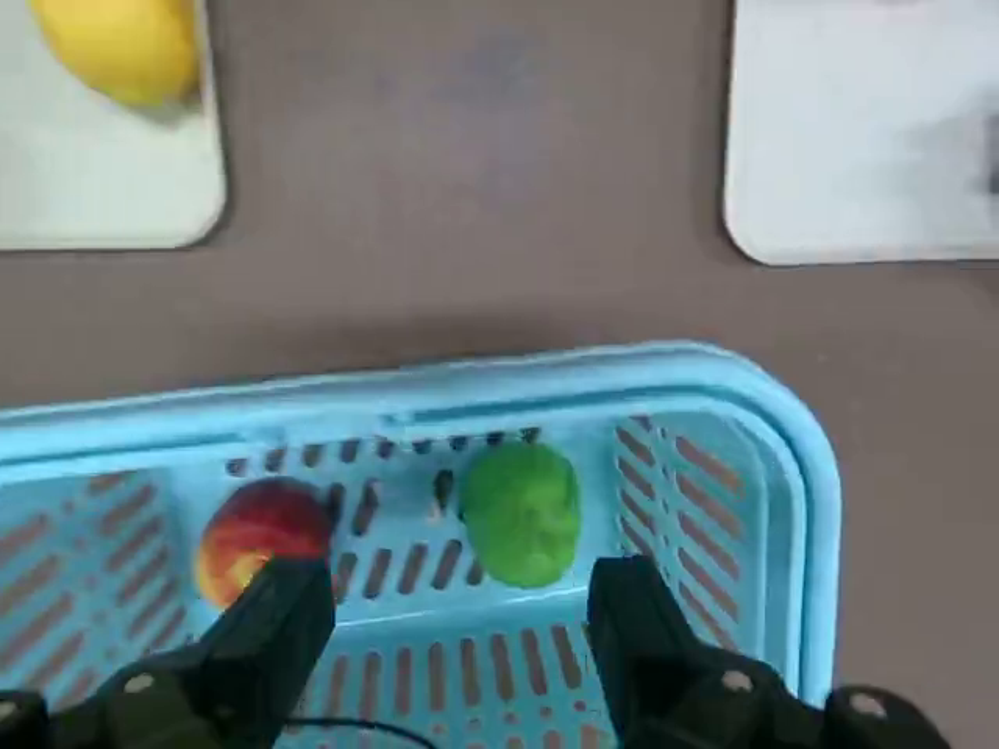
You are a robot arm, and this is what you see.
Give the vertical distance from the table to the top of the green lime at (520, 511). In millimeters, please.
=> Measured up from the table, the highest point of the green lime at (520, 511) is at 73 millimeters.
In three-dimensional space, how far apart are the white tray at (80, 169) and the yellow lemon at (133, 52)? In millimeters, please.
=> Going straight from the white tray at (80, 169) to the yellow lemon at (133, 52) covers 87 millimeters.
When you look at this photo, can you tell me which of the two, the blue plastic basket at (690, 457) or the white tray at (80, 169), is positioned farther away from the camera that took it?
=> Of the blue plastic basket at (690, 457) and the white tray at (80, 169), the camera is farther from the white tray.
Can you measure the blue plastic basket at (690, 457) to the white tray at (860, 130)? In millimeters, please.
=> Going straight from the blue plastic basket at (690, 457) to the white tray at (860, 130) covers 233 millimeters.
